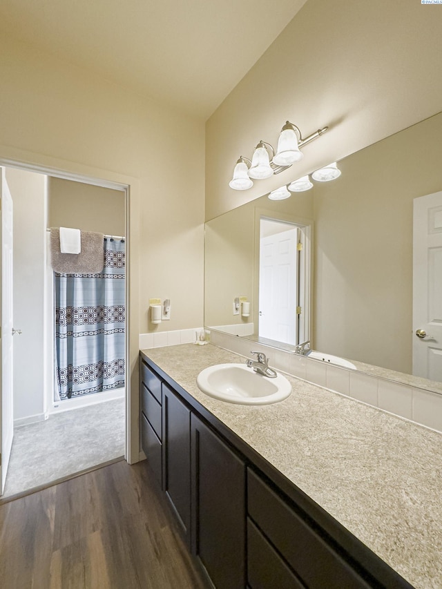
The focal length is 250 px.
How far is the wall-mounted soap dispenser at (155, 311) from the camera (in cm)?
187.8
